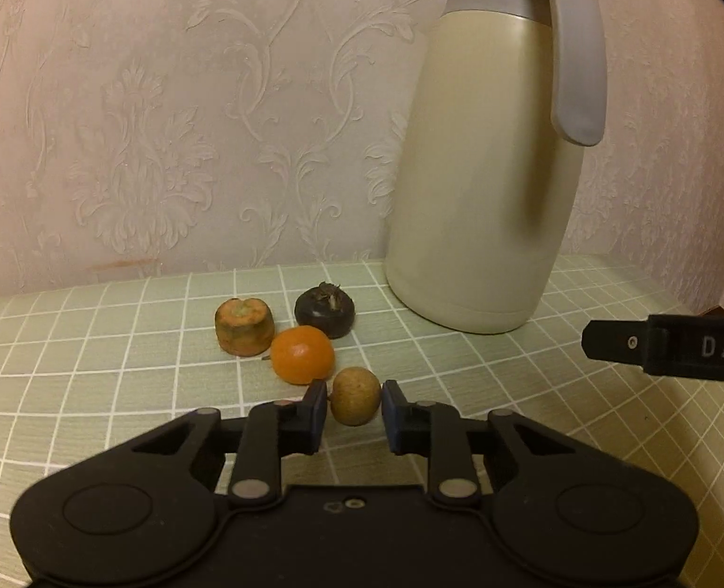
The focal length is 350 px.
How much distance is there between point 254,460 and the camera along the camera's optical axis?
6.9cm

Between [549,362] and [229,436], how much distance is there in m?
0.215

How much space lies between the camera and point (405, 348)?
8.67 inches

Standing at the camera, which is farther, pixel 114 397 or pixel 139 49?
pixel 139 49

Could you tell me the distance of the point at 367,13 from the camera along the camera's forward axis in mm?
217

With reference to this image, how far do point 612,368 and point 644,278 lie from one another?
290mm

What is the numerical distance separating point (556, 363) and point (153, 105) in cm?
35.5

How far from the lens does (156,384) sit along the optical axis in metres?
0.167

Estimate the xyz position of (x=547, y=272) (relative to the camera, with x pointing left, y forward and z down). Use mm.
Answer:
(-133, 229, -16)

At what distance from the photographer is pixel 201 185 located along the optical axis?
0.253 meters

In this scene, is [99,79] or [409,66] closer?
[99,79]

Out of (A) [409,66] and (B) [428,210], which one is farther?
(A) [409,66]

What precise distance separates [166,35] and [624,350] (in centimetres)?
34.2

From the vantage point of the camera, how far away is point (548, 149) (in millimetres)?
166

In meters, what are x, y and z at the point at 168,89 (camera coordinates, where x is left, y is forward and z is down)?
(0.145, 0.204, -0.156)

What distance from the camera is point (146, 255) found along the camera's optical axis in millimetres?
264

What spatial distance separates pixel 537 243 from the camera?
0.658 feet
